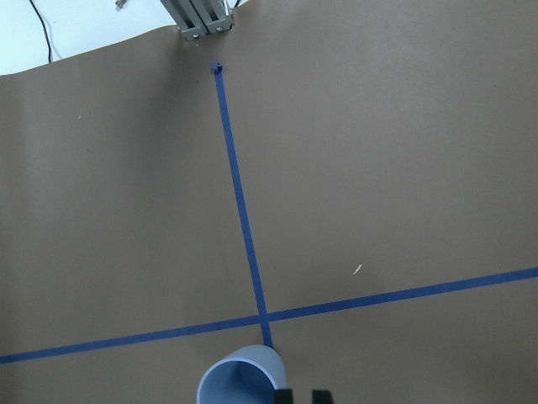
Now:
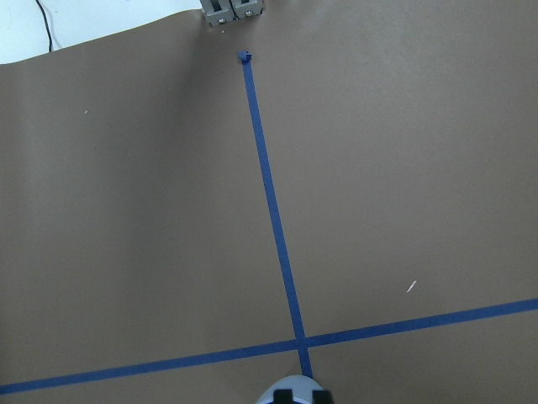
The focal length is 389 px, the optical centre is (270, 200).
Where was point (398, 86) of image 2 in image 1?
[349, 93]
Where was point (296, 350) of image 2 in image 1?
[259, 324]
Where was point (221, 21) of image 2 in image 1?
[195, 36]
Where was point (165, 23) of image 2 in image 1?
[147, 37]
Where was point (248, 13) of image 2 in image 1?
[219, 29]
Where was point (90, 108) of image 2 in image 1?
[83, 114]
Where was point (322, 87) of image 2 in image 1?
[284, 95]
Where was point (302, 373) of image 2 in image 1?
[263, 343]
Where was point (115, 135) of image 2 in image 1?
[105, 138]
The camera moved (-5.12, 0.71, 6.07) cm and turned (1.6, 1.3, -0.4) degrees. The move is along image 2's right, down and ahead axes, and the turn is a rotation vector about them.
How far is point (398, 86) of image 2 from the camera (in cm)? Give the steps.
In image 1: (349, 93)
Lens distortion: small
Corrected for the turn = (349, 93) rotated by (-1.6, -1.3, 0.4) degrees = (340, 106)
Disparity in x = 340 - 398 = -58 px
Pixels from centre = 340 - 270 = 70 px
Depth = (focal length * move right - pixels from centre * move ahead) / disparity = (389 * (-5.12) - 70 * 6.07) / (-58) = (-1991.68 - 424.9) / (-58) = -2416.58 / (-58) = 41.7 cm
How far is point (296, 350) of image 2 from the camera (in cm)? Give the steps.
In image 1: (259, 324)
Lens distortion: small
Corrected for the turn = (259, 324) rotated by (-1.6, -1.3, 0.4) degrees = (249, 336)
Disparity in x = 249 - 296 = -47 px
Pixels from centre = 249 - 270 = -21 px
Depth = (focal length * move right - pixels from centre * move ahead) / disparity = (389 * (-5.12) - (-21) * 6.07) / (-47) = (-1991.68 - (-127.47)) / (-47) = -1864.21 / (-47) = 39.7 cm
